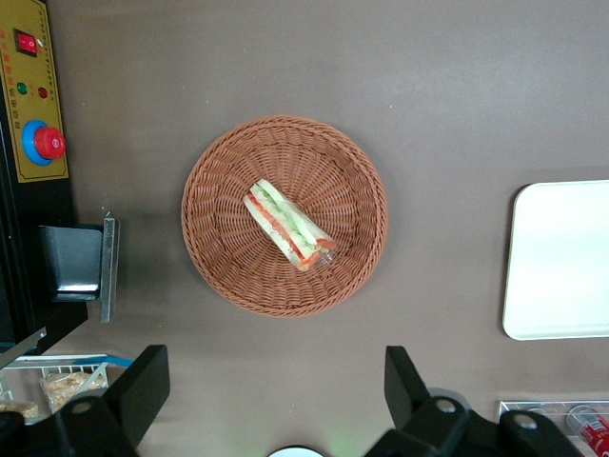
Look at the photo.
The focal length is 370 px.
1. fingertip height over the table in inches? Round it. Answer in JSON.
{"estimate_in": 17}
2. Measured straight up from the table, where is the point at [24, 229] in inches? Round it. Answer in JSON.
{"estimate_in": 5}
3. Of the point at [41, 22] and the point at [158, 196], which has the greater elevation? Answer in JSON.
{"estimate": "point at [41, 22]"}
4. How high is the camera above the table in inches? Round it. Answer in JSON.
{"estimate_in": 22}
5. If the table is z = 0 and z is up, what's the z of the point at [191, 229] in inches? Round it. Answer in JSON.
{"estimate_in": 2}
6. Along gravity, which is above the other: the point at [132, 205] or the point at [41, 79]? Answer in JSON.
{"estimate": "point at [41, 79]"}
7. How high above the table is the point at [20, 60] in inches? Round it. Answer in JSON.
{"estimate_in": 3}
